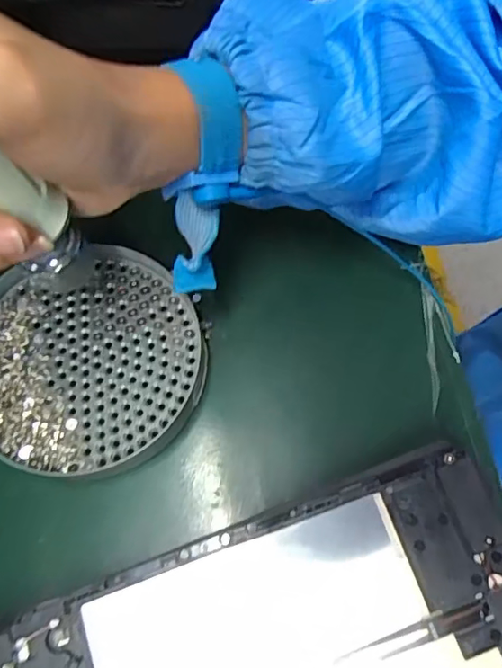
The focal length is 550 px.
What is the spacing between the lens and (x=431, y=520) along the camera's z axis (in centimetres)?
22.3

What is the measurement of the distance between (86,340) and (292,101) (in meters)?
0.148

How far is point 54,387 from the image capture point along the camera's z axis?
0.271m

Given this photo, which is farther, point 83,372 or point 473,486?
point 83,372

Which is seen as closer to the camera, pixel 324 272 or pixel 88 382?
pixel 88 382

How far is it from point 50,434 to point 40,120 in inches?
6.00

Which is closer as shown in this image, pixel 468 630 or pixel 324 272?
pixel 468 630

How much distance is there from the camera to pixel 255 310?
0.975ft

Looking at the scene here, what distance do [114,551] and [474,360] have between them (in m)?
0.286

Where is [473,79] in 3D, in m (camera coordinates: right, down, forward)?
(0.091, -0.104, 0.231)

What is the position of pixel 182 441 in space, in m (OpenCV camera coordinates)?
(-0.034, 0.054, 0.274)

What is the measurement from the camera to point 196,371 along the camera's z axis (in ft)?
0.890

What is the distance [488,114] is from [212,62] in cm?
11.5

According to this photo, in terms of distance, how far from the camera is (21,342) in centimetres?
27.9

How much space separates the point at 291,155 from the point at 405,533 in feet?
0.527

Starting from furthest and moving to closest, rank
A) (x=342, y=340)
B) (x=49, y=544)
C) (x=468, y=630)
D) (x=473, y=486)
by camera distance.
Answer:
(x=342, y=340) → (x=49, y=544) → (x=473, y=486) → (x=468, y=630)

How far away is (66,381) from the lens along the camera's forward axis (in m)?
0.272

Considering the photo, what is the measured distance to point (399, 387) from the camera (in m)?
0.281

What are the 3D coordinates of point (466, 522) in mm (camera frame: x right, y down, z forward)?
(90, 79, 222)

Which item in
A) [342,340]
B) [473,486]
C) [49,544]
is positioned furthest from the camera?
[342,340]

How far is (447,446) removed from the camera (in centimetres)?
23.9

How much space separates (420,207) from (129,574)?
0.704 ft

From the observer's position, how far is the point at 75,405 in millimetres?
267
